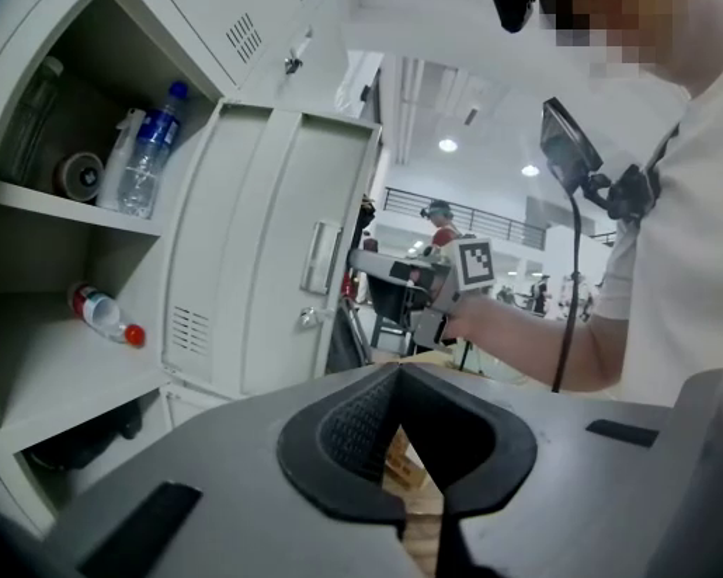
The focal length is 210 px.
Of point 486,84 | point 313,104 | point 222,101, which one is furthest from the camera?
point 486,84

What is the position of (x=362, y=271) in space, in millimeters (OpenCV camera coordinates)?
(2, -21, 257)

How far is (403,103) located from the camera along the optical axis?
3.689 meters

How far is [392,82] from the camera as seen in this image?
118.94 inches

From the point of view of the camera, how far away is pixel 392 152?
219.88 inches

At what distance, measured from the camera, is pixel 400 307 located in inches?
11.90

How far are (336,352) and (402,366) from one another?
979 millimetres

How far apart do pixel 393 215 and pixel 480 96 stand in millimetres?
3899

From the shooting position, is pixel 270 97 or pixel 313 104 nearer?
pixel 270 97

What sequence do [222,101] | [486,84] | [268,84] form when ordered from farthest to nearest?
[486,84] > [268,84] > [222,101]

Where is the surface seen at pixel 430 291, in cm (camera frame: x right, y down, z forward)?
(8.6, 0.4, 25.7)

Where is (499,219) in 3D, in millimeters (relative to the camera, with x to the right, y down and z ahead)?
(4326, -2138, 5597)

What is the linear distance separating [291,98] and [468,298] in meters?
0.548

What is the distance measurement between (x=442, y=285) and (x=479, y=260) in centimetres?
6.2

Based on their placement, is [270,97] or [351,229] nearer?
[351,229]

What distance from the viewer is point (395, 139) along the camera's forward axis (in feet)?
16.431

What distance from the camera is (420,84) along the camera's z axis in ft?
10.151

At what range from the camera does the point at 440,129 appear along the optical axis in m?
4.245

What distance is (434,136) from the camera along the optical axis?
455.6cm

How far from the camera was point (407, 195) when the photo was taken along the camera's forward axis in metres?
5.930

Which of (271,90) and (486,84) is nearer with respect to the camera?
(271,90)

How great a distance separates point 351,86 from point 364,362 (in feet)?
7.670
